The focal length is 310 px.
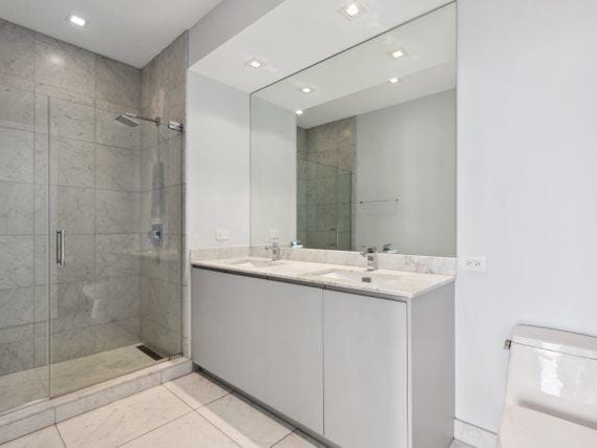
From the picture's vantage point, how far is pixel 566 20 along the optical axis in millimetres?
1348

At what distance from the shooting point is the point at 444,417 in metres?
1.53

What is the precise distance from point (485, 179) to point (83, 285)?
9.60ft

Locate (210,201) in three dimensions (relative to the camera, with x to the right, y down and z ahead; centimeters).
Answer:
(-75, -19, 266)

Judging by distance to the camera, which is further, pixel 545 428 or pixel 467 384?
pixel 467 384

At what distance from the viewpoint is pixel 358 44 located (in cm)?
216

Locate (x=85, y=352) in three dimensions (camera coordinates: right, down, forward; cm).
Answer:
(-175, 105, 261)

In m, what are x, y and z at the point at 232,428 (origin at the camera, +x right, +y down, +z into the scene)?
(-0.38, 1.18, 1.80)

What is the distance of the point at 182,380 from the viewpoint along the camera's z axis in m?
2.41

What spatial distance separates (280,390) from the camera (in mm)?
1791

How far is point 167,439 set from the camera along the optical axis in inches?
68.2

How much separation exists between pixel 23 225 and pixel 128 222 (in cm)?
71

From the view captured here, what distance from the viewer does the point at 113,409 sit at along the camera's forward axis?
203cm

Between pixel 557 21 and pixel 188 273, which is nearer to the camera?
pixel 557 21

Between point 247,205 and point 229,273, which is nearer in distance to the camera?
point 229,273

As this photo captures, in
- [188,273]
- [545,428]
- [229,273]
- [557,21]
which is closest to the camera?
[545,428]

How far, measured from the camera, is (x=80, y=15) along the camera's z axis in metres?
2.38

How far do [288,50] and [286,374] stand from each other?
2.18 meters

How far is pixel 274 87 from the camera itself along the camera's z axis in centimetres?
279

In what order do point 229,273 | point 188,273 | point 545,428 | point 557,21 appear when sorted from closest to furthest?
point 545,428, point 557,21, point 229,273, point 188,273

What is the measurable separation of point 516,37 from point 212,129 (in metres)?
2.18

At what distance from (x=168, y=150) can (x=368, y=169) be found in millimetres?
1706

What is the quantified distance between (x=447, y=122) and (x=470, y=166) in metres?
0.33
